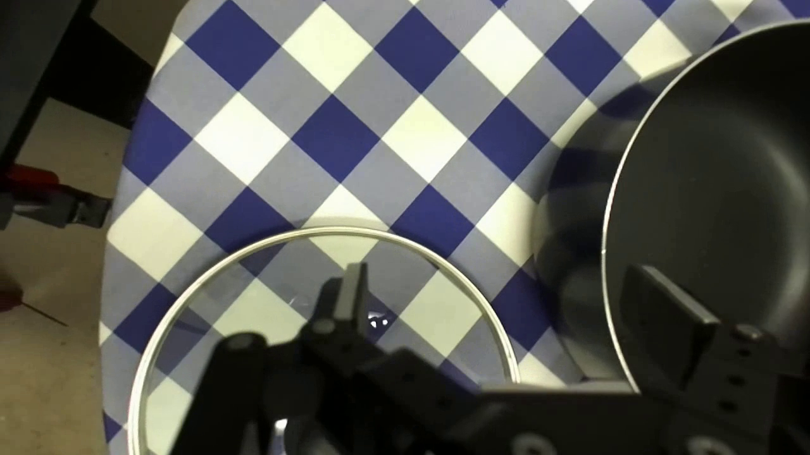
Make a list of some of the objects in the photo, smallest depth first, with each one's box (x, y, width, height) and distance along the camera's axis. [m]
blue checkered tablecloth: [100, 0, 710, 455]; 0.314 m
glass pot lid: [128, 227, 391, 228]; 0.314 m
black cooking pot: [535, 21, 275, 363]; 0.335 m

